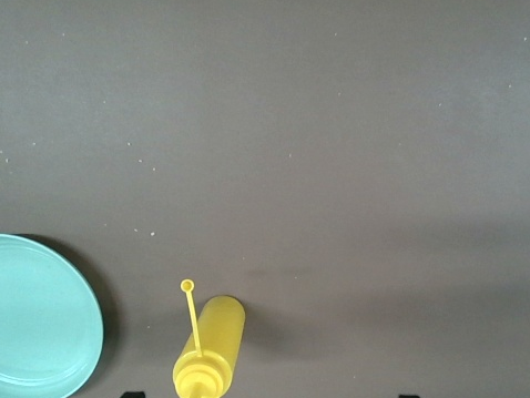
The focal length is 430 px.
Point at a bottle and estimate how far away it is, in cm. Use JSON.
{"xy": [204, 367], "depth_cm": 33.0}
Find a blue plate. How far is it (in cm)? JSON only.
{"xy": [24, 317], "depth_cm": 47.1}
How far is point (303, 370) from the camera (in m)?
0.494
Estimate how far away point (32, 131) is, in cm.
43.4
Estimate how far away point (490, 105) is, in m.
0.434
